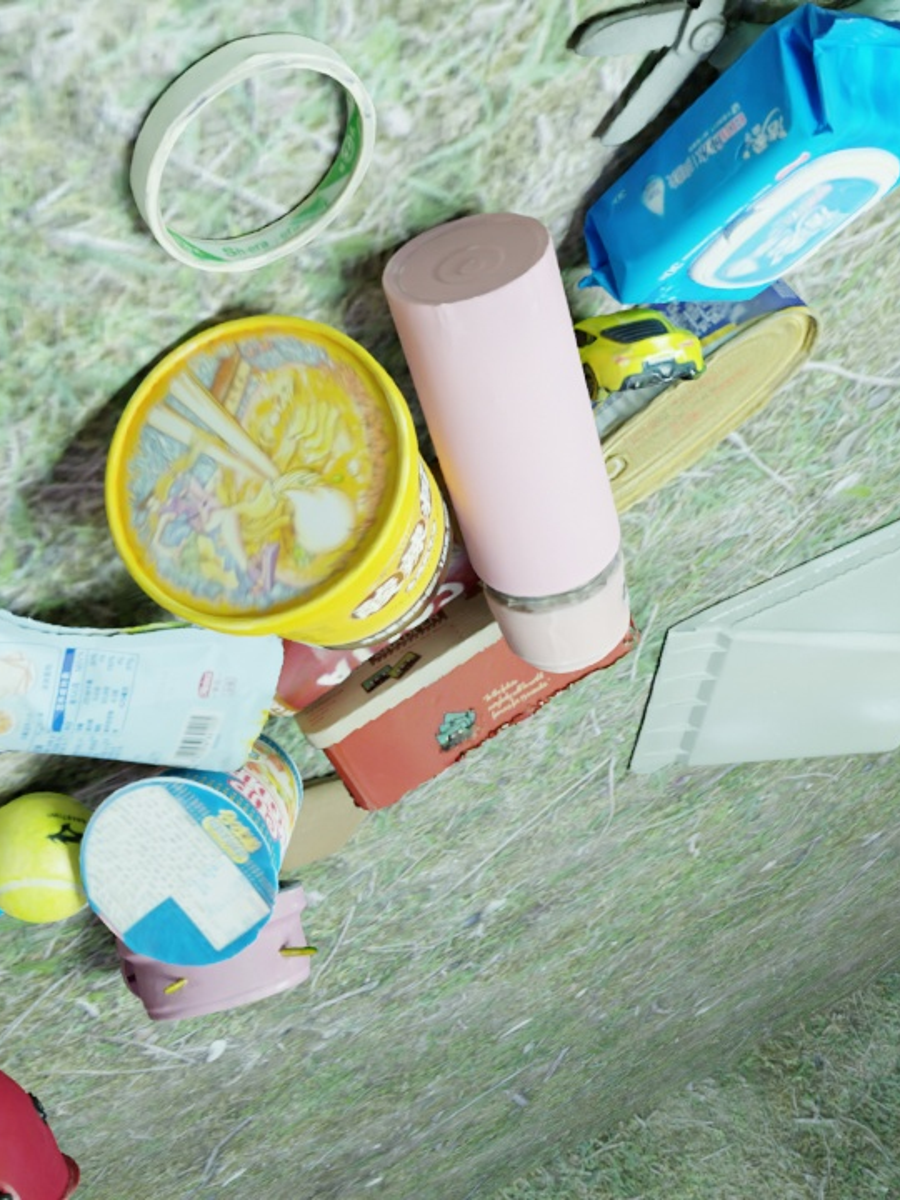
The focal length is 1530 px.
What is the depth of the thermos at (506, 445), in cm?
63.5
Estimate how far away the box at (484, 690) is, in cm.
77.3
